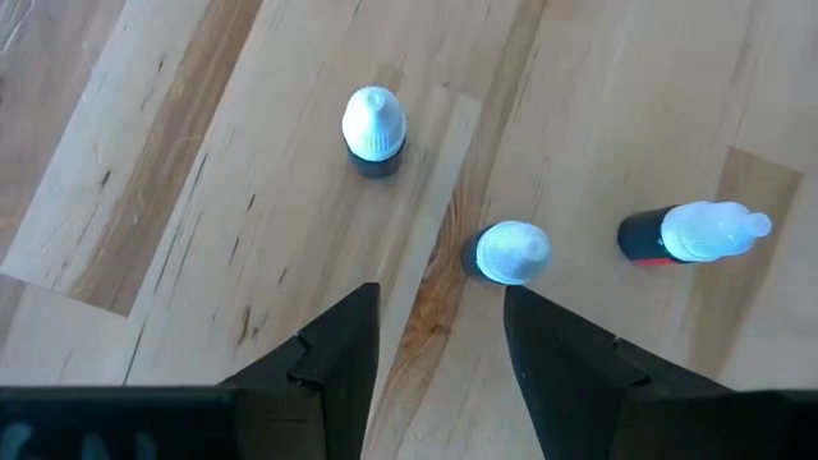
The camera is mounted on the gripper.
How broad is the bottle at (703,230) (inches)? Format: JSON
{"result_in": 0.7}
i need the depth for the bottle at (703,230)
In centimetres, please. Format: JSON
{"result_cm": 11.5}
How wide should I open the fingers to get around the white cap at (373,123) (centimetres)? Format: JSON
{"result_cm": 1.7}
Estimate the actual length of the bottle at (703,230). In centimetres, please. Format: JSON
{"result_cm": 4.7}
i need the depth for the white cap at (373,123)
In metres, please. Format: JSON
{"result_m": 0.107}
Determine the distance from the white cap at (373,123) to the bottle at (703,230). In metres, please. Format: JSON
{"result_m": 0.096}
